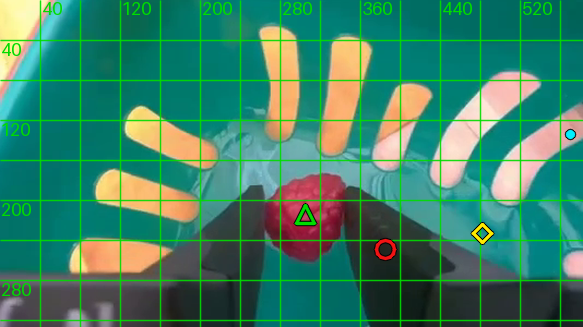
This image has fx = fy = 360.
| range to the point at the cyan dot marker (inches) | 6 |
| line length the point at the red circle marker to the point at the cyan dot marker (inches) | 4 |
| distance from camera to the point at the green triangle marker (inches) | 4 |
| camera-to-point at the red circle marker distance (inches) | 3 |
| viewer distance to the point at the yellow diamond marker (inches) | 6 |
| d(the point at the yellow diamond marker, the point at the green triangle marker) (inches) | 4 |
